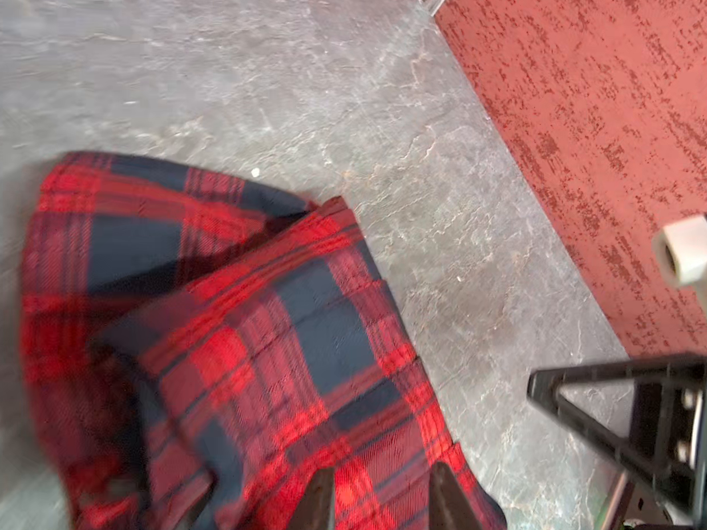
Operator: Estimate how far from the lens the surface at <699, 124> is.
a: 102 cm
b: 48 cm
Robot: b
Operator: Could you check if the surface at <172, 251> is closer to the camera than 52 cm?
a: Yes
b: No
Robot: a
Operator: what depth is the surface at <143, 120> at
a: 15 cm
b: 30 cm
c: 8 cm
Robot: b
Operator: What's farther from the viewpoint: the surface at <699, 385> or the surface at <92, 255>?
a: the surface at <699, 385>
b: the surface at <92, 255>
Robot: b
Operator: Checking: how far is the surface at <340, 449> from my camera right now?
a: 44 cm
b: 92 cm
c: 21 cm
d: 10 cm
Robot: c
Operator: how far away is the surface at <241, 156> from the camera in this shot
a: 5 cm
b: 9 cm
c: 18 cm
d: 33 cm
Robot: d
